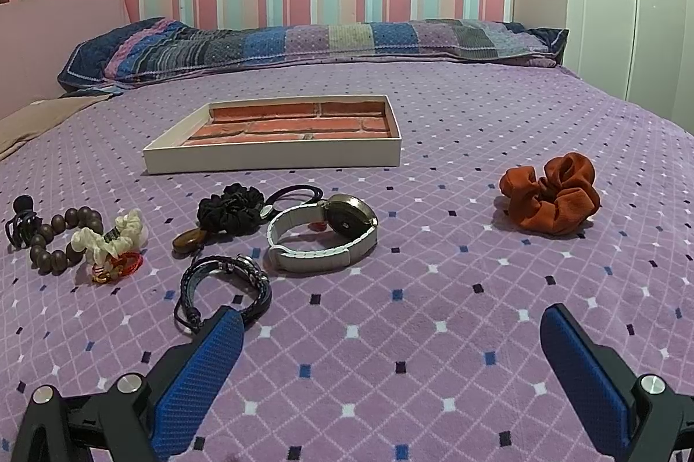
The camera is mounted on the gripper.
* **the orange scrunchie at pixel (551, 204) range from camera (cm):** 28.2
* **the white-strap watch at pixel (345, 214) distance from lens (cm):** 26.1
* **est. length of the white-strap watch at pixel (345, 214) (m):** 0.080
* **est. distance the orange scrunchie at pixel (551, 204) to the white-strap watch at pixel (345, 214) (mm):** 171
